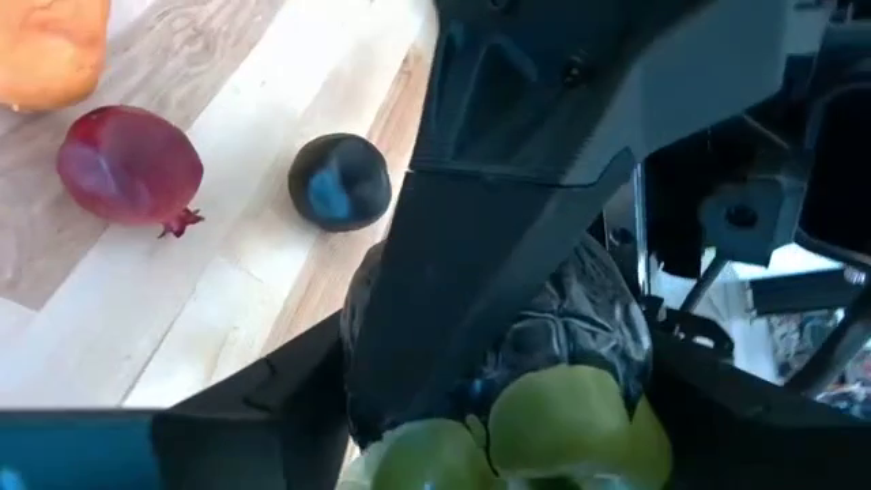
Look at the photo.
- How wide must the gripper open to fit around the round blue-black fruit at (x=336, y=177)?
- approximately 5.2 cm
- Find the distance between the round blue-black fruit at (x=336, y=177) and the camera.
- approximately 22.7 cm
